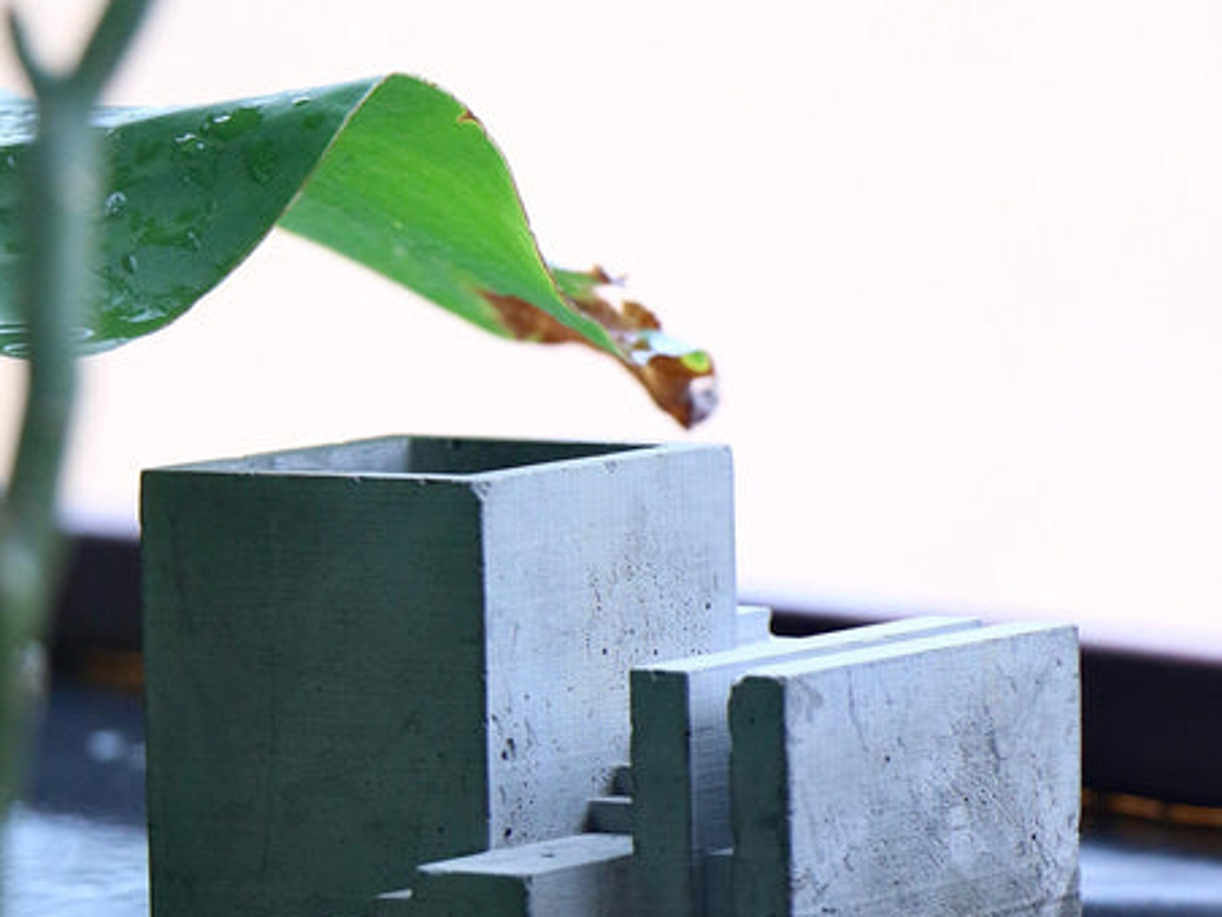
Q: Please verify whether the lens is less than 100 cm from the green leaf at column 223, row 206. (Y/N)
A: Y
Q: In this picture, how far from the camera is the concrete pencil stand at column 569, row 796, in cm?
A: 59.8 cm
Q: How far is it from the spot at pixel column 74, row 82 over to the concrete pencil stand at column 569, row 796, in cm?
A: 25.5 cm
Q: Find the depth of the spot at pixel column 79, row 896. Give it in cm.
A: 74.3 cm
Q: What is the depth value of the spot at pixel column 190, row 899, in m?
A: 0.606 m
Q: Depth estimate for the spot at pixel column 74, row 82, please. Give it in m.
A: 0.354 m
